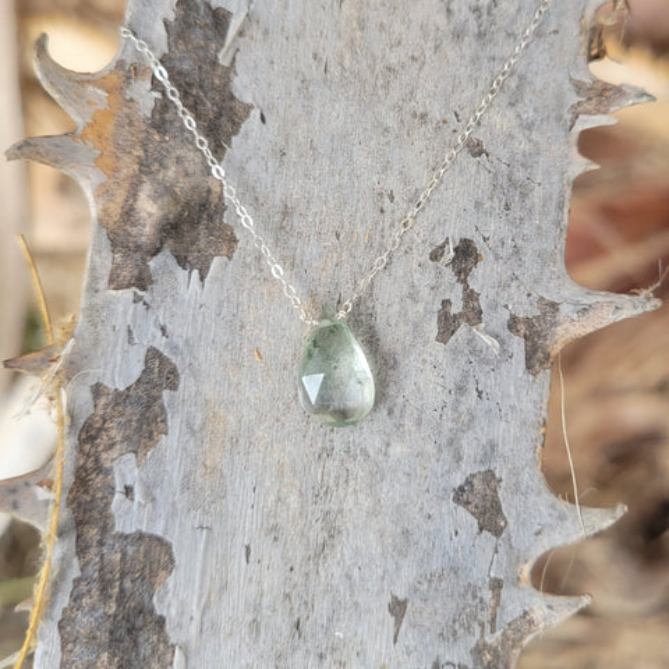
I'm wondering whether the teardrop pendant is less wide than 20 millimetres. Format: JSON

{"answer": true}

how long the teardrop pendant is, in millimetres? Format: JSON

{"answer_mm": 14}

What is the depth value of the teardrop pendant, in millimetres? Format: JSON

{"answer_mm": 126}

